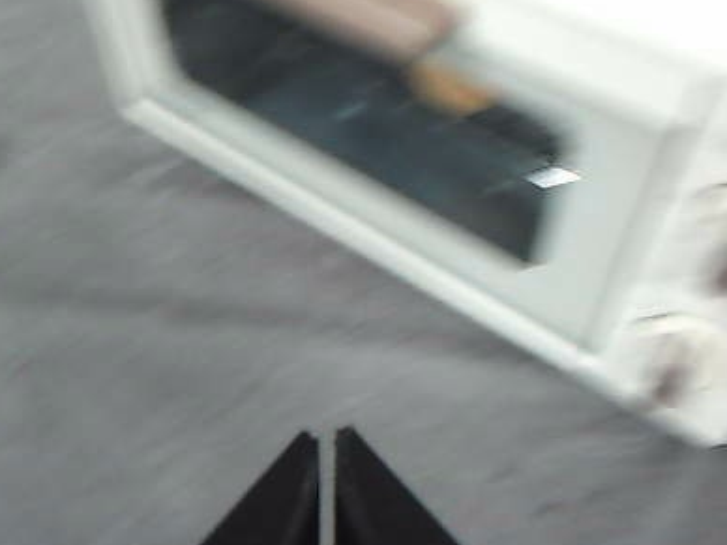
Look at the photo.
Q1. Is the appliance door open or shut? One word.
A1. Shut

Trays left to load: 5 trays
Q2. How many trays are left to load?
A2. 5 trays

Q3. What's the additional depth of point column 77, row 4 compared with point column 360, row 330 in m? Answer in JSON.
A3. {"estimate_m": 0.159}

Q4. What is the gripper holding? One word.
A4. Nothing

Q5. From where the camera is, is the oven at column 458, row 109 the more distant one compared to point column 709, row 53? Answer in JSON.
A5. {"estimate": true}

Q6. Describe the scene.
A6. A white appliance with a dark window and round knobs, likely a toaster oven, sits on a grey surface. The view is tilted and blurry. Two dark gripper fingertips show at the bottom edge.

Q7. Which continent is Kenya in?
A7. Kenya is in Africa.

